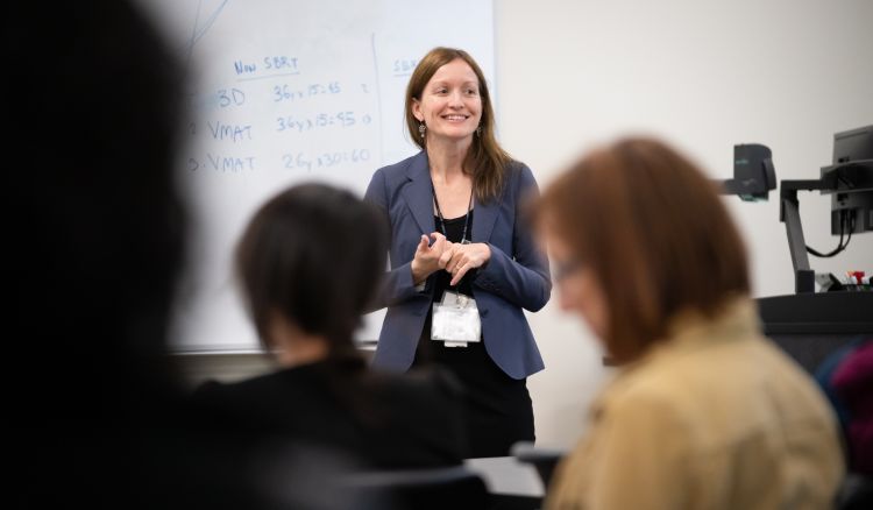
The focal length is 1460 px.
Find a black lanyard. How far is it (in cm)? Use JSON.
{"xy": [444, 220], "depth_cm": 354.3}
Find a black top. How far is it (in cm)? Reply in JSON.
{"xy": [348, 411], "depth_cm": 197.5}
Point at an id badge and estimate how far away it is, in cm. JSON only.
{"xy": [455, 320], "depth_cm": 338.5}
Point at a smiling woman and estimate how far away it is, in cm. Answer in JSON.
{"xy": [461, 254], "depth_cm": 330.8}
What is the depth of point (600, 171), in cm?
199.6
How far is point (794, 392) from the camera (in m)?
1.967
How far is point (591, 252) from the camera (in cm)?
198.7
